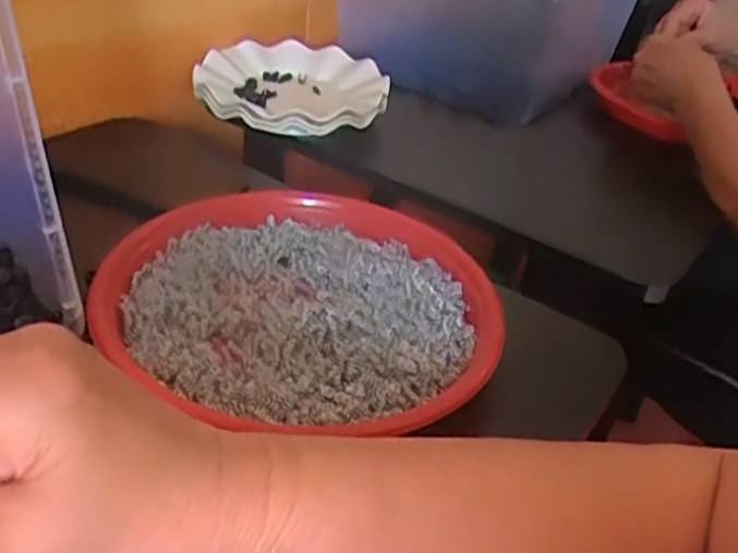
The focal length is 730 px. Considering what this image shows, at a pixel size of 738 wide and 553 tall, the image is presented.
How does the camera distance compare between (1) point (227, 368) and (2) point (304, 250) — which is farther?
(2) point (304, 250)

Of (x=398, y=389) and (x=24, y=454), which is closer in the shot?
(x=24, y=454)

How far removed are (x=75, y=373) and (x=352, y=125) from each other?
19.12 inches

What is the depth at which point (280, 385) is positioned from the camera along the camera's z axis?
39.4 centimetres

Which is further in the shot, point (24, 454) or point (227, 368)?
point (227, 368)

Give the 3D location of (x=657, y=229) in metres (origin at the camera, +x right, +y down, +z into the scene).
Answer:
(0.302, -0.050, 0.767)

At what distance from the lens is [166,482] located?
0.705ft

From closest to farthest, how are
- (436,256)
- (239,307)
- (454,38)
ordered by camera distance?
1. (239,307)
2. (436,256)
3. (454,38)

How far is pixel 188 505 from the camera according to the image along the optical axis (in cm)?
21.9

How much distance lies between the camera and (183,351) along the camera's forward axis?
40.5 centimetres

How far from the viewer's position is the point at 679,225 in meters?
0.752

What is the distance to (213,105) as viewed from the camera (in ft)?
2.144

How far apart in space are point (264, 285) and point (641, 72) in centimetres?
52.3

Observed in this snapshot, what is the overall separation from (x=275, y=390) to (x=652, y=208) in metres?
0.494

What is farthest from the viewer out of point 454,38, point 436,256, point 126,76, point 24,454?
point 454,38

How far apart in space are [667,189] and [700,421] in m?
0.291

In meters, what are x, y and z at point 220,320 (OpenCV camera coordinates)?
(-0.088, 0.026, 0.435)

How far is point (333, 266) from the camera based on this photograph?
48.2cm

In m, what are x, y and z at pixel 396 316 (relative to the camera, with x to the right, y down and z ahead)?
(0.017, 0.024, 0.446)

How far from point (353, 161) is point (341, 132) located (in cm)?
2.8

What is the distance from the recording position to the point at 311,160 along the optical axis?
2.262 feet

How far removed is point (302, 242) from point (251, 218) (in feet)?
0.138

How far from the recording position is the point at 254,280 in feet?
1.565
